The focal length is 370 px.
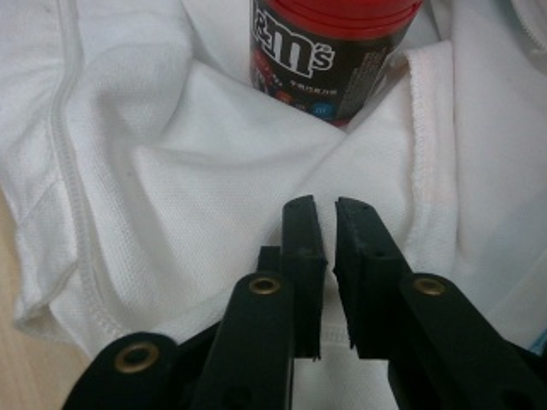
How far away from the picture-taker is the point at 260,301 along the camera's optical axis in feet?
0.21

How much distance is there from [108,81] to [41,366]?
0.10 metres

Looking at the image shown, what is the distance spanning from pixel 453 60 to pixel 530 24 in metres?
0.03

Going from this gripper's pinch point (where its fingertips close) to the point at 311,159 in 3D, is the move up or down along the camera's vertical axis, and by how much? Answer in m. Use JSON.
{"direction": "up", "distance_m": 0.021}

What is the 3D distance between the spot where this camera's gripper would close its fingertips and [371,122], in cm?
4.5

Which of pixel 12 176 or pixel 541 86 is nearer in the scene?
pixel 12 176

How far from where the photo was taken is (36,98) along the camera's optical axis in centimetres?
12.6

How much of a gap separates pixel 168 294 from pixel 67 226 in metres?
0.03

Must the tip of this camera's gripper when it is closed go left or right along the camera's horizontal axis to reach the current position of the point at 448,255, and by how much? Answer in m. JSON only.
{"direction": "right", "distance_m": 0.044}

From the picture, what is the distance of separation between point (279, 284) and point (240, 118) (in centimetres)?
9.1

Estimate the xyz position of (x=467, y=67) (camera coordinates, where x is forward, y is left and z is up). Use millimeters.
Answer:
(145, -78, 55)

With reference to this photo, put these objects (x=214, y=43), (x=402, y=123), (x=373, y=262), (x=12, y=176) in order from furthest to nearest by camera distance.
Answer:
(x=214, y=43) → (x=402, y=123) → (x=12, y=176) → (x=373, y=262)

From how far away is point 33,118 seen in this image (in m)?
0.12

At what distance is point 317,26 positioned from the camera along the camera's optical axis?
12.0 cm

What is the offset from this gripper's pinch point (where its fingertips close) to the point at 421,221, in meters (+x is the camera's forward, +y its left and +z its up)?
(0.008, -0.034, 0.001)

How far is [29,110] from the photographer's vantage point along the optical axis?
123 millimetres

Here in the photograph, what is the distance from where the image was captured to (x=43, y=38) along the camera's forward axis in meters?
0.15

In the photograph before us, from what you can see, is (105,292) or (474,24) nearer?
(105,292)

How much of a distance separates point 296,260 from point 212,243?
29mm

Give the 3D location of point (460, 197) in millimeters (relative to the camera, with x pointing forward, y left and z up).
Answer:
(135, -70, 3)

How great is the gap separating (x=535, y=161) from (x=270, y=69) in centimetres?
10.3

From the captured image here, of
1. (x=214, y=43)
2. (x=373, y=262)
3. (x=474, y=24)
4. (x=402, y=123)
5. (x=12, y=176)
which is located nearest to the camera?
(x=373, y=262)

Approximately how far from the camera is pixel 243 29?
20.0 cm

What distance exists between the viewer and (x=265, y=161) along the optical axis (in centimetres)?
11.6

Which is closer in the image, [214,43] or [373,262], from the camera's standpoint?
[373,262]

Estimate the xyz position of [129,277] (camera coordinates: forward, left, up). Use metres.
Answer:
(0.085, 0.032, -0.016)

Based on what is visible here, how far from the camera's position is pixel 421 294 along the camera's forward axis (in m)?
0.07
